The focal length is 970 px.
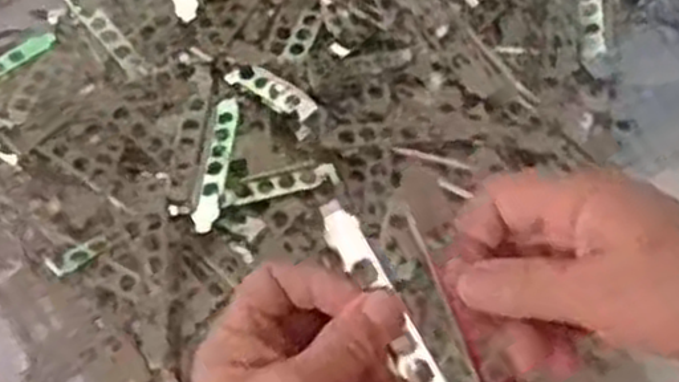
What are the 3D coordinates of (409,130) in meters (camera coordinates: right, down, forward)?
(0.051, -0.045, 0.741)

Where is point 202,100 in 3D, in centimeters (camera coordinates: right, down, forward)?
(-10.4, -6.8, 72.6)

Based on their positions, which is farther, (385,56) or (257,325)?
(385,56)

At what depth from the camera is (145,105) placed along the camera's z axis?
71.8 cm

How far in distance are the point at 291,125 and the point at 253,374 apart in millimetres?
358

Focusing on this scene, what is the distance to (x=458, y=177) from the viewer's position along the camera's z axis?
2.375ft

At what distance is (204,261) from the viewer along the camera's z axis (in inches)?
26.22

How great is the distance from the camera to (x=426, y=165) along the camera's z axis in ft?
2.422

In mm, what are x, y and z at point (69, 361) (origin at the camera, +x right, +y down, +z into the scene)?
(-186, 117, 648)

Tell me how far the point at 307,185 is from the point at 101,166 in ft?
0.491

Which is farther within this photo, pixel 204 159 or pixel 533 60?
pixel 533 60

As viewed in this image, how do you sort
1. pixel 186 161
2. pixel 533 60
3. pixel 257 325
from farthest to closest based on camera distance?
pixel 533 60 > pixel 186 161 > pixel 257 325

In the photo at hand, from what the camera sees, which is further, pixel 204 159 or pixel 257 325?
pixel 204 159

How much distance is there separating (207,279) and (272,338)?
24.6 centimetres

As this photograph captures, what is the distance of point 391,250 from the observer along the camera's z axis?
0.700 metres

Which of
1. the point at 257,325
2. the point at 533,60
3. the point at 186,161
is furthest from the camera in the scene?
the point at 533,60

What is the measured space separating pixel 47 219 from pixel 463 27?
0.352 m

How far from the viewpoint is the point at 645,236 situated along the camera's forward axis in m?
0.379

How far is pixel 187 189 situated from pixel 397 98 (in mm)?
179

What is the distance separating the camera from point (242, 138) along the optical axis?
71.2cm

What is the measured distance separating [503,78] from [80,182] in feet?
1.096

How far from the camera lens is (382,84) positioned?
0.747m

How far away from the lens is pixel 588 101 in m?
0.796
